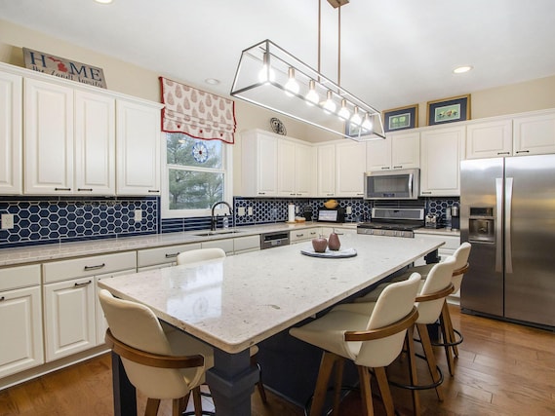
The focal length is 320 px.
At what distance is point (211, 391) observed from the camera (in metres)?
0.92

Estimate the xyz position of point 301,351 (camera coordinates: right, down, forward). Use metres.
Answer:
(0.14, 0.81, 1.80)

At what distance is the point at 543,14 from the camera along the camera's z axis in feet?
7.83

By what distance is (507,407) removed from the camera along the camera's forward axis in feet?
6.29

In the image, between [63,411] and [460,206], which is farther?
[460,206]

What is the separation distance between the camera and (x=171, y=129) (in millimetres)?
3402

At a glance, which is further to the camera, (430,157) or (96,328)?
(430,157)

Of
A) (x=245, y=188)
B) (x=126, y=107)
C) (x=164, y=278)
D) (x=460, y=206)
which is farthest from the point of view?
(x=245, y=188)

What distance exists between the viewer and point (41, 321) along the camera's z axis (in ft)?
6.79

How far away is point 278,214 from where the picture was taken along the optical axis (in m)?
4.99

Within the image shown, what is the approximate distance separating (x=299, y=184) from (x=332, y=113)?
8.71ft

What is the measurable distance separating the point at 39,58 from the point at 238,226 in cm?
270

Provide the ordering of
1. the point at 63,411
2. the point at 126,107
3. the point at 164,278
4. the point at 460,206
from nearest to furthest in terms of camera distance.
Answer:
the point at 164,278 → the point at 63,411 → the point at 126,107 → the point at 460,206

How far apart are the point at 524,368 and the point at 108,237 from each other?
3.56 m

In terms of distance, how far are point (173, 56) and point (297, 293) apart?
106 inches

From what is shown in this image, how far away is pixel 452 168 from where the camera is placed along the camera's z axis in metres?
3.94

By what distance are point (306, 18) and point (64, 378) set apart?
10.3 feet

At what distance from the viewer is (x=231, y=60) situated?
3.09 metres

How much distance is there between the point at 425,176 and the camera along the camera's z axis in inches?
163

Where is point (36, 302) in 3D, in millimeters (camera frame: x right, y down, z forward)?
(-1607, 631, 2034)

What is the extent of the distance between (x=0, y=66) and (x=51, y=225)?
122 cm

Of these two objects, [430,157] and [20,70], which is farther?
[430,157]

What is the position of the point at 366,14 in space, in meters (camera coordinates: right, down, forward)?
(0.65, -1.42, 2.34)
